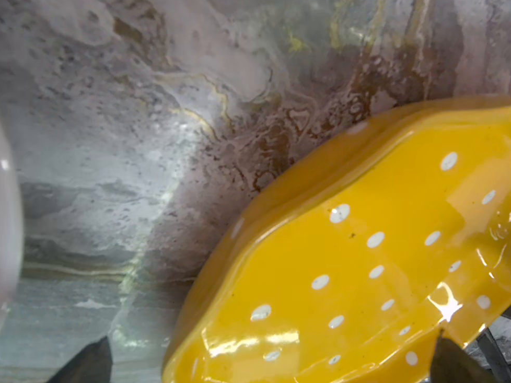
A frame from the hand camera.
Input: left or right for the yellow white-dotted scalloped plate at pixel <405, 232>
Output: Aligning the TCP with the yellow white-dotted scalloped plate at pixel <405, 232> requires a shift to the right.
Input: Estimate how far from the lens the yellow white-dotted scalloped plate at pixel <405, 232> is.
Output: In camera coordinates, the yellow white-dotted scalloped plate at pixel <405, 232> has a depth of 14.4 cm.
